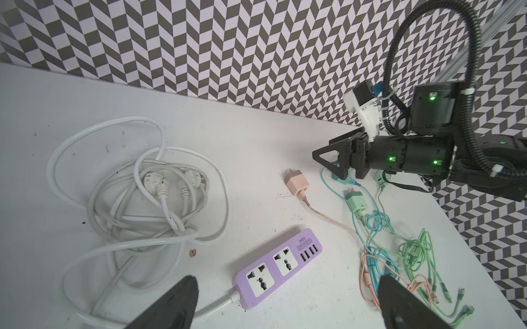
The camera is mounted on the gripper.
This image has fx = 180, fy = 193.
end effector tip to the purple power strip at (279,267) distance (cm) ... 22
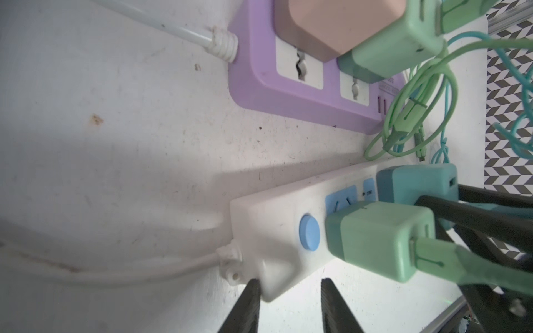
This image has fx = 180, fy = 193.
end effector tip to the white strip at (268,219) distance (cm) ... 3
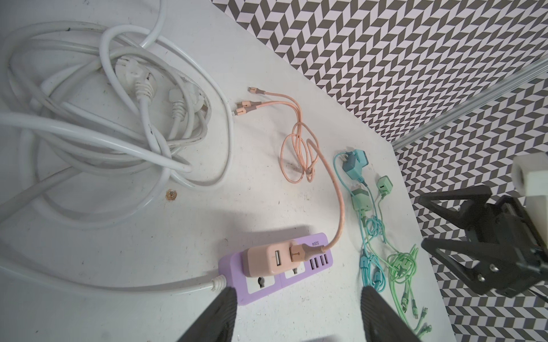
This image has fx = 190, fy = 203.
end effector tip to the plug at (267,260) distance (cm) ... 8
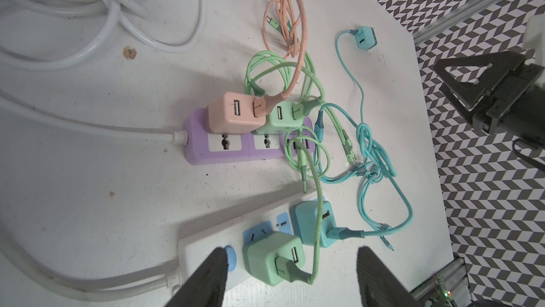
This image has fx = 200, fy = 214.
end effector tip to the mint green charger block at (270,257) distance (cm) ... 9
